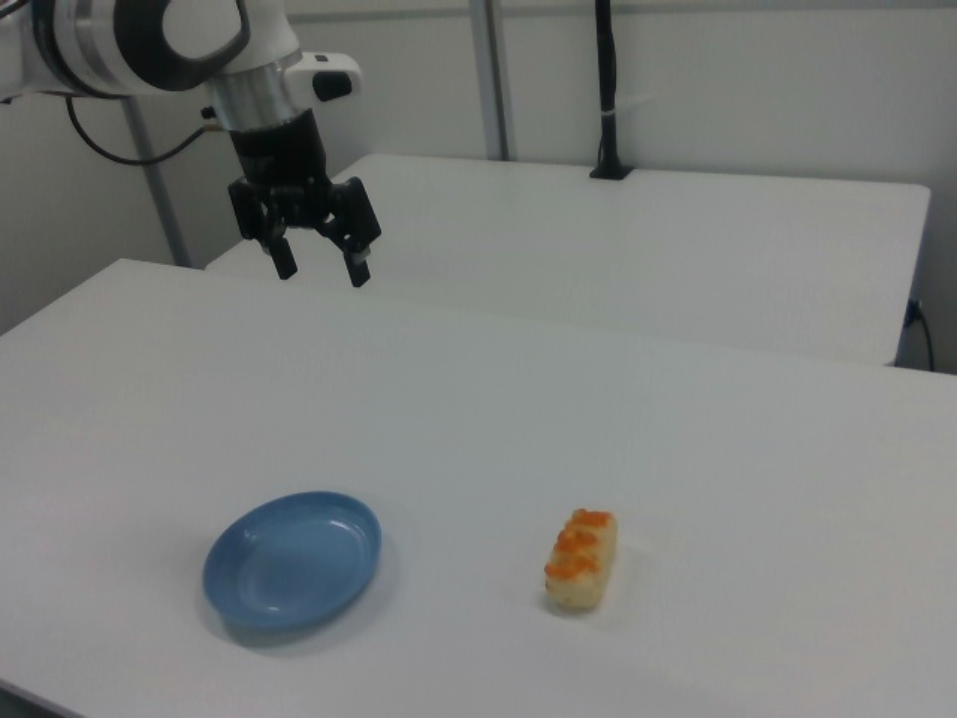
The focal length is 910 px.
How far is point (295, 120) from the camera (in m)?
0.813
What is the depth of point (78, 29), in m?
0.659
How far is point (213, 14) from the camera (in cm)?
67.1
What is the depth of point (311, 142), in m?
0.800
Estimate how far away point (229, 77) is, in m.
0.740
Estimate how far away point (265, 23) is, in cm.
73.3
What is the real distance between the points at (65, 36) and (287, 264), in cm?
29.9
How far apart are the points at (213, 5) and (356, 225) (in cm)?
21.8
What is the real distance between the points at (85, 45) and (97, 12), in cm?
2.9
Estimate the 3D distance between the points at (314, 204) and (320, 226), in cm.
2.1
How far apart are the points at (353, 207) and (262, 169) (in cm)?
8.5
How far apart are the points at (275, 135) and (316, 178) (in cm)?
5.4
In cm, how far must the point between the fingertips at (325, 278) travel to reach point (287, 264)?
4.5
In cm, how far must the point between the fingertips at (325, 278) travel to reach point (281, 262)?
4.8
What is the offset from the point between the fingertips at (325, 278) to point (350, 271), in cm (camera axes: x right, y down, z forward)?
3.1, -0.4, -4.0
